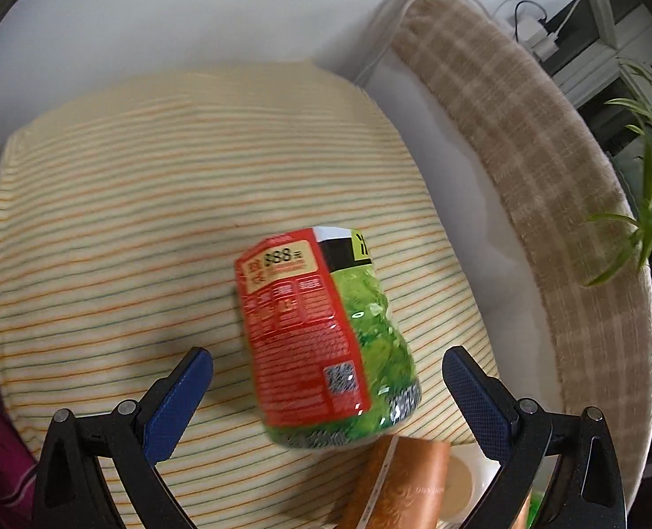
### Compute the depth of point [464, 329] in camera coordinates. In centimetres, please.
24.2

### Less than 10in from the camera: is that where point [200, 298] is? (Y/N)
Y.

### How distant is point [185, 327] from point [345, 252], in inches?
4.3

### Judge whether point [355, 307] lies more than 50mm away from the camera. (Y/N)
Y.

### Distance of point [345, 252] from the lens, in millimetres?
124

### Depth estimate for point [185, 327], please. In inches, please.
6.0

